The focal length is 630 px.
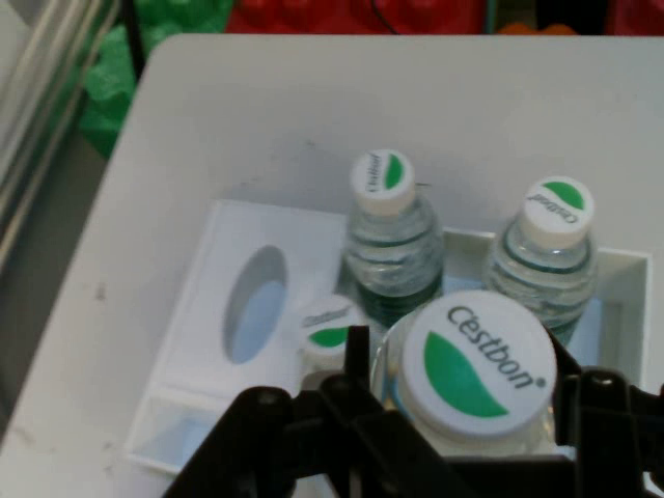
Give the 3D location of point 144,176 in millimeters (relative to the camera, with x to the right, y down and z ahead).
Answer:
(-182, -69, 609)

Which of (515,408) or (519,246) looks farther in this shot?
(519,246)

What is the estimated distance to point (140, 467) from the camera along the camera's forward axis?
0.478 metres

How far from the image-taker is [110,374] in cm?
51.9

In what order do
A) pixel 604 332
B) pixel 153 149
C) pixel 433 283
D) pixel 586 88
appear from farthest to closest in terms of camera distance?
1. pixel 153 149
2. pixel 586 88
3. pixel 604 332
4. pixel 433 283

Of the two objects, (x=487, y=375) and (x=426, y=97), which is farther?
(x=426, y=97)

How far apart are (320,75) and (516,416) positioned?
0.536 m

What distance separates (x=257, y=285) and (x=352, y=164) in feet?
0.505

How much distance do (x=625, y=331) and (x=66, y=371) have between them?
1.429 feet

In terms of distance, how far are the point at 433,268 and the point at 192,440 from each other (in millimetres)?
235

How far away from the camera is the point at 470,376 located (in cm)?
14.5

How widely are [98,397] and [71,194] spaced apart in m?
0.347

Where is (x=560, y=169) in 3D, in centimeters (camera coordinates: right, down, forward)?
(19.0, -6.6, 52.6)

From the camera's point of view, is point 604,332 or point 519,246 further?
point 604,332

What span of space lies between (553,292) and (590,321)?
0.148 meters

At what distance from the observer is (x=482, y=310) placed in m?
0.156

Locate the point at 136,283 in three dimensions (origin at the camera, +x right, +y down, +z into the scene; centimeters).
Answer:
(-17.2, 3.1, 55.4)

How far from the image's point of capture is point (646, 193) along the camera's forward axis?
502 millimetres

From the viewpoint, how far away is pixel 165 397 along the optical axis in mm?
414

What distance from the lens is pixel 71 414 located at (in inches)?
20.06

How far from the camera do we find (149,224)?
1.908 feet

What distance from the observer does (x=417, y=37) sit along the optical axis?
626 mm

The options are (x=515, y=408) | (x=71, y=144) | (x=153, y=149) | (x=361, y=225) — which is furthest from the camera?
(x=71, y=144)
